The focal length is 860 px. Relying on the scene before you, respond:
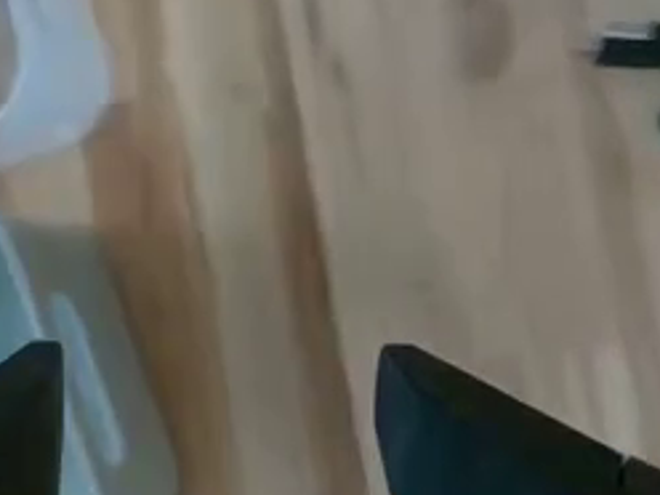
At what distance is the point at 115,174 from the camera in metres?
0.331

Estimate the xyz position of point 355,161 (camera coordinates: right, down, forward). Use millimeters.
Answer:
(7, -31, 315)

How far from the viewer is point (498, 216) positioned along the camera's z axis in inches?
12.06

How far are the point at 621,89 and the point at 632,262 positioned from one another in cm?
5.5

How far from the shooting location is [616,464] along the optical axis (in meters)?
0.078

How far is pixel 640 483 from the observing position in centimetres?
7.7

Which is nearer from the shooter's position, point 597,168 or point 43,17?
point 597,168

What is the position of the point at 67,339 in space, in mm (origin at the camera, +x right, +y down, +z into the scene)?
(-83, 29, 266)

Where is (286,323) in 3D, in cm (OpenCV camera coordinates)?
(-1.7, 2.8, 32.0)

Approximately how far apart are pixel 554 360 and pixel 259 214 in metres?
0.111

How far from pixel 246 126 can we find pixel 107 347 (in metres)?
0.096

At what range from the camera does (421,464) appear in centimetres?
9.3

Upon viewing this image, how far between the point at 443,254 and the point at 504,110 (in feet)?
0.170

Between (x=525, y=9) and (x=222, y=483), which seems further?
(x=222, y=483)

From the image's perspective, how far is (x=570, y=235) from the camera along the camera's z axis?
0.992ft

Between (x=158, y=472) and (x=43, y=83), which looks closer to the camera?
(x=158, y=472)

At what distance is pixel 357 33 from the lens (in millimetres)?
314

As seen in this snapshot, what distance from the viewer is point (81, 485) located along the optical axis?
25.4 cm

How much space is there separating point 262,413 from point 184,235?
7.3 cm

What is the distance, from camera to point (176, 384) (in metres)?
0.327
